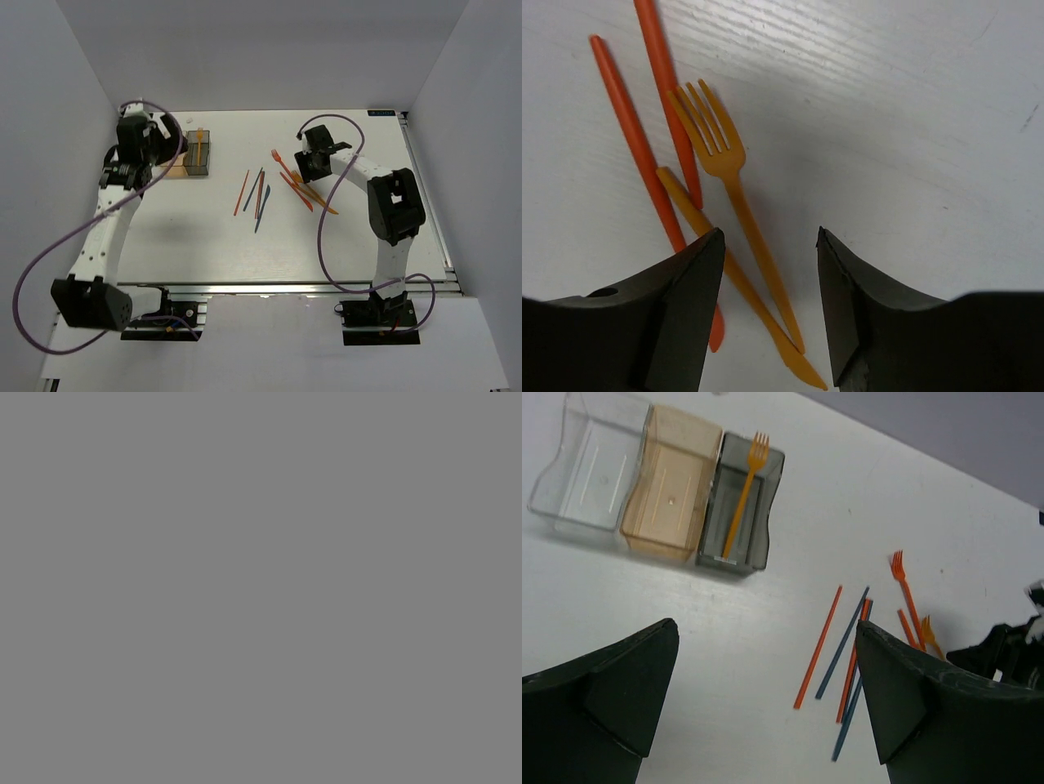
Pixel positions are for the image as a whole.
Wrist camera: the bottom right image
Tell me the sideways offset of the dark grey box at (741, 543) relative to the end effector.
[A] 0.044 metres left
[B] 0.044 metres right
A
Can you tell which is nearer the fingertips, the orange fork at (741, 499) or the tan box at (672, 482)?
[A] the tan box
[B] the orange fork
B
